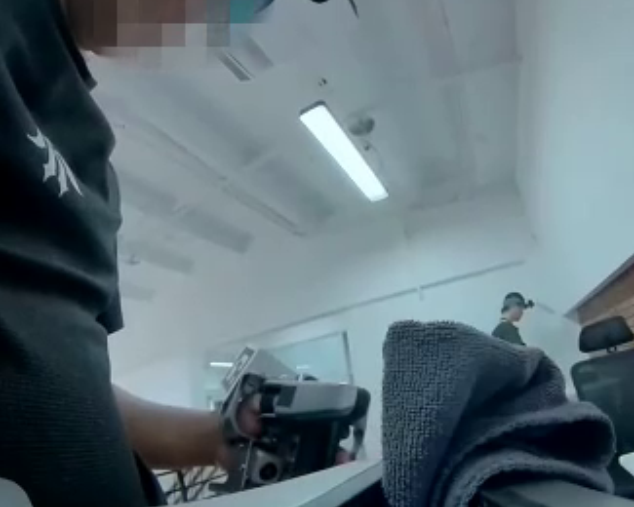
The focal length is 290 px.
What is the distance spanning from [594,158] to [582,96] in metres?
0.318

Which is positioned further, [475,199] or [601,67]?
[475,199]

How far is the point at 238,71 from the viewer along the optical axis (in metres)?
1.700

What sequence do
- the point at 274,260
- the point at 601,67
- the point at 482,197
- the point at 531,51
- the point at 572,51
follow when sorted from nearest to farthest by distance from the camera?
the point at 601,67 → the point at 572,51 → the point at 531,51 → the point at 482,197 → the point at 274,260

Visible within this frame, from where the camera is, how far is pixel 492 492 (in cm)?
5.3

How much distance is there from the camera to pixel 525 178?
241.7cm

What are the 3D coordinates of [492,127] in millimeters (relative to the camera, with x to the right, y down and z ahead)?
(1504, -1235, 2334)

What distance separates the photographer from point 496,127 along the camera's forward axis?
2.326m

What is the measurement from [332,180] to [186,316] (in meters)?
3.342

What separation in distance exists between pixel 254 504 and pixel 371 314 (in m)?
3.324

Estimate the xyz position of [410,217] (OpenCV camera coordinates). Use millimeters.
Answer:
(1081, -454, 3410)

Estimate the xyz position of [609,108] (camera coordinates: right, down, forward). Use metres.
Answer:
(1.099, -0.681, 0.780)

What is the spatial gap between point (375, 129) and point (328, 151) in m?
0.575

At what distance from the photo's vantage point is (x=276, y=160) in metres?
3.042

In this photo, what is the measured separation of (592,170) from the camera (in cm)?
107.1

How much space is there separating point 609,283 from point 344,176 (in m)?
2.674

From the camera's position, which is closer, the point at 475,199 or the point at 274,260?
the point at 475,199

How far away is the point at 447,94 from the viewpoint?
2.148 m

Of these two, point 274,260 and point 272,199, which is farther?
point 274,260

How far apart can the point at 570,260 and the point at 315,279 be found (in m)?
2.879

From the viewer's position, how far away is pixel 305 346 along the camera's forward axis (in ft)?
11.871

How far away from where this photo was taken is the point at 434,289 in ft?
9.771

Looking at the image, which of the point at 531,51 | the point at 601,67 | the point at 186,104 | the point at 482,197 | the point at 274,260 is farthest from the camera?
the point at 274,260
